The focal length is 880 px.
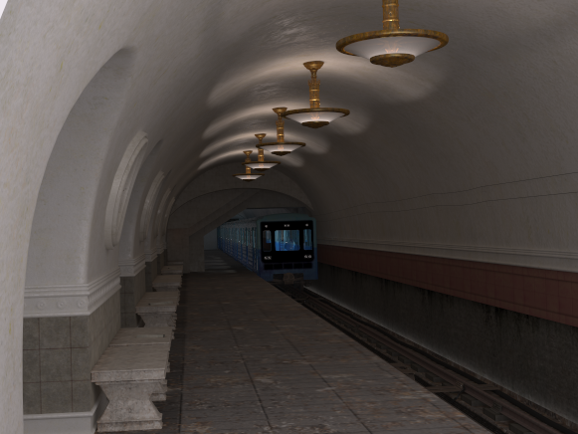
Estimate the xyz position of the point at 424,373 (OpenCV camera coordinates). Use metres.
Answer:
(2.38, 2.76, 15.64)

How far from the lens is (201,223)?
109ft

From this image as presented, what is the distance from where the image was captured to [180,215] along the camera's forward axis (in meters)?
32.5

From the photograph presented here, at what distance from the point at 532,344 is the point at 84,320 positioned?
7.65m

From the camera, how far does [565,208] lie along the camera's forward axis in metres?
11.1

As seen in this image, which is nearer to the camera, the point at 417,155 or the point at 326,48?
the point at 326,48

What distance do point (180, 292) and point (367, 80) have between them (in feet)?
36.5

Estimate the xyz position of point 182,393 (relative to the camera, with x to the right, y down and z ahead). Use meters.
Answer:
(-1.07, 1.77, 8.85)

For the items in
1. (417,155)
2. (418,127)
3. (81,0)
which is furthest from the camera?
(417,155)

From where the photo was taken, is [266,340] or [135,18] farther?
[266,340]

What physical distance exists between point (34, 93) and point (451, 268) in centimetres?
1318

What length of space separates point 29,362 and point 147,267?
12029mm

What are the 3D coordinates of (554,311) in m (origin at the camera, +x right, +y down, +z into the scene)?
(3.48, 1.23, 11.68)

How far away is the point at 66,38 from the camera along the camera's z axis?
3921mm

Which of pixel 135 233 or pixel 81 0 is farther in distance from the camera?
pixel 135 233

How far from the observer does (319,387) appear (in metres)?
8.98

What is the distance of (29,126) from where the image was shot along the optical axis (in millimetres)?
3883

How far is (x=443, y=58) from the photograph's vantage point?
36.4ft

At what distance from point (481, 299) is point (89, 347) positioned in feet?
28.9

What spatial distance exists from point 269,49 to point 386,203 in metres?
10.0

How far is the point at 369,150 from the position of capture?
62.2ft

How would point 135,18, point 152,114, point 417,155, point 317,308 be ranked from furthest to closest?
point 317,308 > point 417,155 > point 152,114 > point 135,18

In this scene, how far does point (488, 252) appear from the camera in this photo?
553 inches
